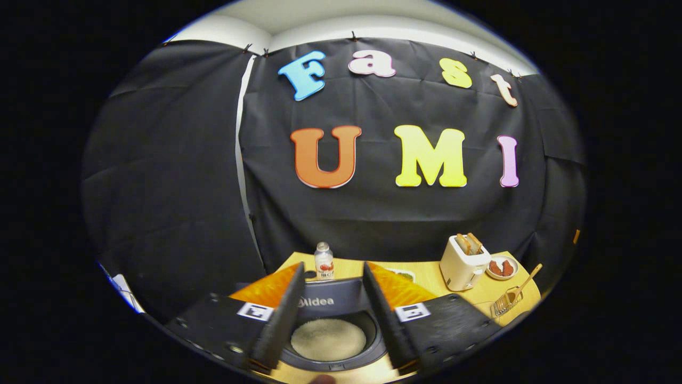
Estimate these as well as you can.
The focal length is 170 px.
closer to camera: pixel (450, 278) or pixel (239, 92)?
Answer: pixel (450, 278)
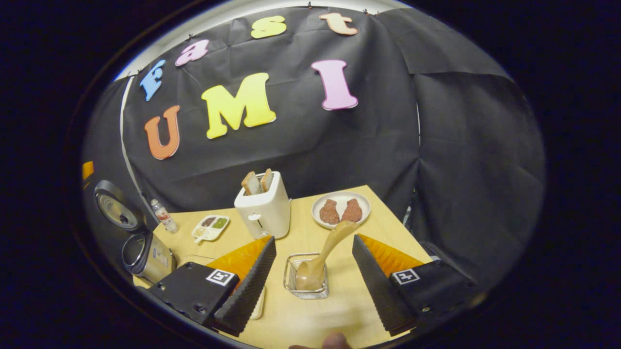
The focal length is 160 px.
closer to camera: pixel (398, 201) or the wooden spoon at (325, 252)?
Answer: the wooden spoon at (325, 252)
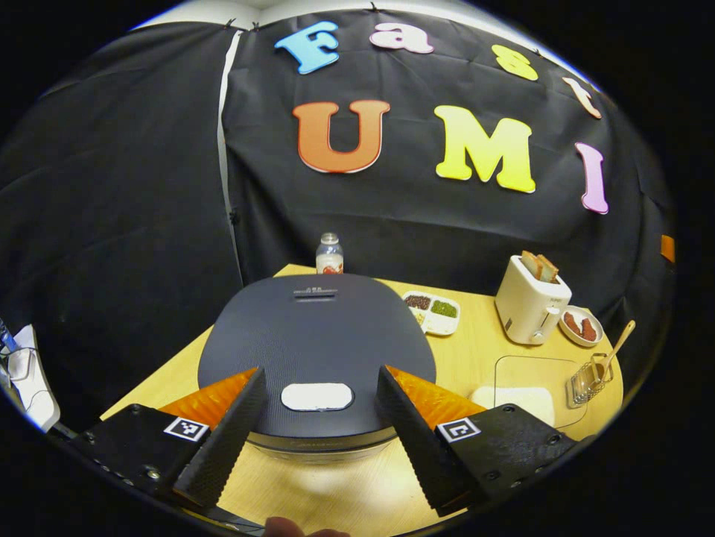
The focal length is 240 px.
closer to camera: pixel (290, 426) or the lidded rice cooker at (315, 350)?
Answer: pixel (290, 426)
